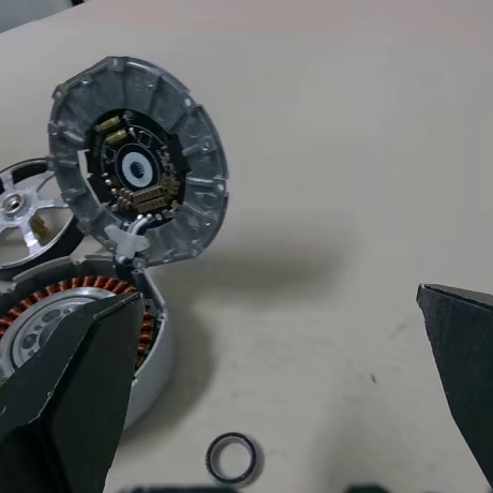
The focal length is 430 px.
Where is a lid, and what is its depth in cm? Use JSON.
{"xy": [136, 160], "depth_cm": 18.7}
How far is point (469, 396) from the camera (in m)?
0.08
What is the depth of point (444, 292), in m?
0.09
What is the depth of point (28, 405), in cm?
6.0
